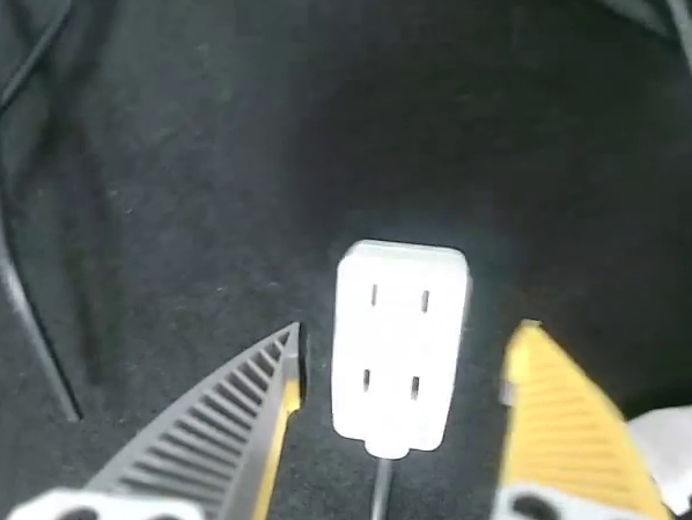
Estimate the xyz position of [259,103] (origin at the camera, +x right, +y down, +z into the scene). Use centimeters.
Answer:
(-2.2, -3.9, 13.2)

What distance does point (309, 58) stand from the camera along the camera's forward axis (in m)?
0.128

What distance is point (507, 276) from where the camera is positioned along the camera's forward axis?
0.139 m

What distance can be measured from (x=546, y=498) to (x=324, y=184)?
88mm

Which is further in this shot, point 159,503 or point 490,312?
point 490,312

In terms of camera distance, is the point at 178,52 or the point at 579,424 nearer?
the point at 579,424

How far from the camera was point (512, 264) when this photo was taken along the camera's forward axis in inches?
5.44

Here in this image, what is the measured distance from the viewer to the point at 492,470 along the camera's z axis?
0.505ft

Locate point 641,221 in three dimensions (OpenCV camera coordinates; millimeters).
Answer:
(73, -9, 133)

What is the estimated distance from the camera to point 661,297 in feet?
0.451

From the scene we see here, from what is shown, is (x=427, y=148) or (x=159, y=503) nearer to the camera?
(x=159, y=503)

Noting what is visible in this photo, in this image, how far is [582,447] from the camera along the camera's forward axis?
3.49 inches

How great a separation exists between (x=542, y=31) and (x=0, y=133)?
0.140 metres

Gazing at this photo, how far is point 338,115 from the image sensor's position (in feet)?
0.431

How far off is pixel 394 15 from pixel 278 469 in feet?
0.425

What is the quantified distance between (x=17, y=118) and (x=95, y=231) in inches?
1.37

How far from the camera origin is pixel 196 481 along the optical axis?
0.266 feet

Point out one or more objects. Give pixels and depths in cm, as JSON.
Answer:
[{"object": "socket block", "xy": [396, 334], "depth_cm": 12.4}]
